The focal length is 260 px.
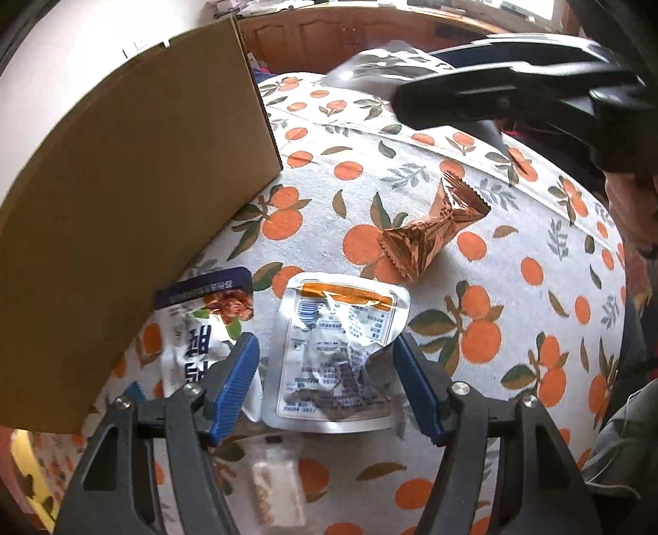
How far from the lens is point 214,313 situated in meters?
0.14

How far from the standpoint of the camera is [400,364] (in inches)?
3.91

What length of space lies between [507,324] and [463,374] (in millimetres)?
40

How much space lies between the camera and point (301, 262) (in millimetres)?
146

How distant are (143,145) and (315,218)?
0.11 metres

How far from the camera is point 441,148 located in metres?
0.18

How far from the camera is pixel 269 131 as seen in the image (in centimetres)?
14.5

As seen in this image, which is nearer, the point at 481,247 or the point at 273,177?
the point at 481,247

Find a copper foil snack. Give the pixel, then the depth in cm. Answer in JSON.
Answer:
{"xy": [433, 228], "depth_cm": 11.9}

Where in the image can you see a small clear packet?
(279, 483)

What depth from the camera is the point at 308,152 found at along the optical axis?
187 millimetres

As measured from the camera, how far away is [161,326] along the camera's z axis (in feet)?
0.44

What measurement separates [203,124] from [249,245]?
7.9cm

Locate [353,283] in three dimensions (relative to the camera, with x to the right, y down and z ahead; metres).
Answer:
(0.012, 0.008, 0.126)

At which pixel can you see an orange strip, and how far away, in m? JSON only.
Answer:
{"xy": [353, 295], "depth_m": 0.123}

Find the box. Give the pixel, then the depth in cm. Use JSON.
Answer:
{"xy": [133, 195], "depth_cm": 8.8}

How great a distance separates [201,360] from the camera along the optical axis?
120 mm

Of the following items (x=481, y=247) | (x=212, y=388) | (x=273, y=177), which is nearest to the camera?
(x=212, y=388)

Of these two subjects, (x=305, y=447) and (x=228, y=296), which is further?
(x=228, y=296)

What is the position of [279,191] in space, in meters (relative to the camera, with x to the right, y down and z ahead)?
(-0.034, -0.053, 0.172)

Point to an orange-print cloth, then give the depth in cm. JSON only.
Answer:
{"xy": [516, 320], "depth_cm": 11.6}

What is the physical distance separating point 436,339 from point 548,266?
0.332ft
